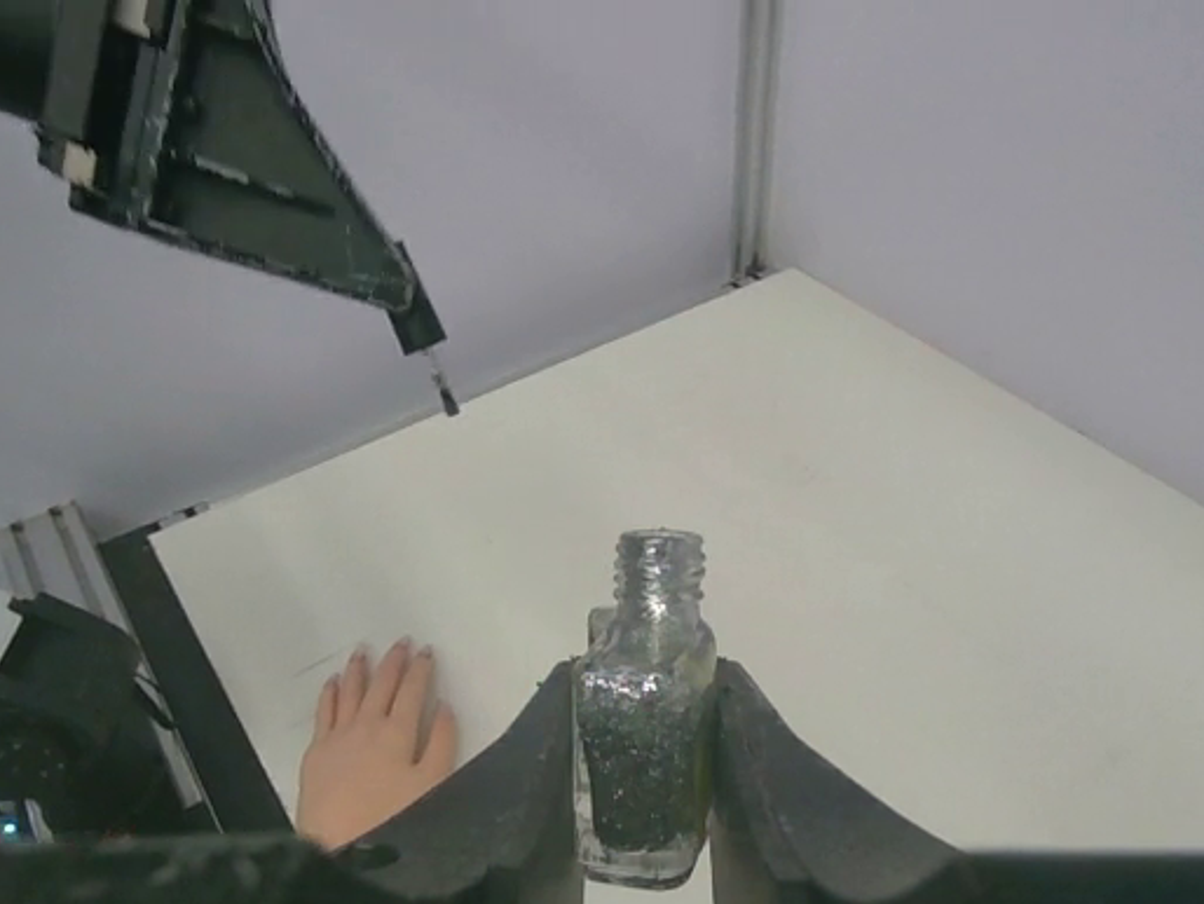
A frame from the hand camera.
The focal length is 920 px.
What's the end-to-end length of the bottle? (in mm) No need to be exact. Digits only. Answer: 47
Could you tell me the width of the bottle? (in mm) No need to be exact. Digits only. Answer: 19
